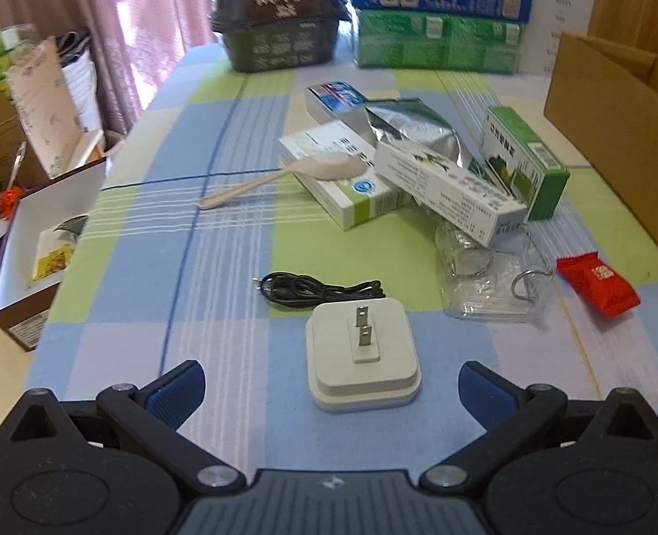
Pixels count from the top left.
Q1. What is the range offset of the plastic spoon at pixel (282, 173) behind the white plug adapter at pixel (362, 354)? Reply in plain English.
A1. The plastic spoon at pixel (282, 173) sits 4.8 inches further back.

Q2. In this image, which is closer: the checked tabletop at pixel (143, 260) or pixel (176, 464)? Reply in plain English.
A2. Pixel (176, 464) is nearer.

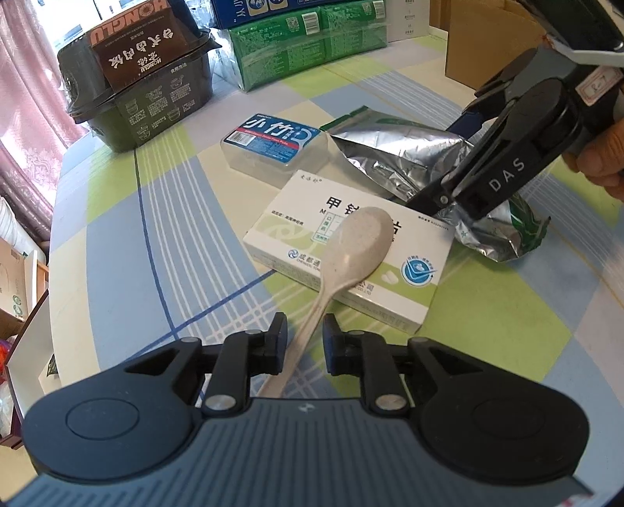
Q3. What is the range offset of the dark instant-meal tub at pixel (136, 85) behind the beige spoon at pixel (357, 249)? Reply in plain English.
A3. The dark instant-meal tub at pixel (136, 85) sits 3.5 inches further back.

Q4. In this image, which is closer: the white medicine box at pixel (410, 281) or the blue label at pixel (272, 146)? Reply in plain English.
A4. The white medicine box is nearer.

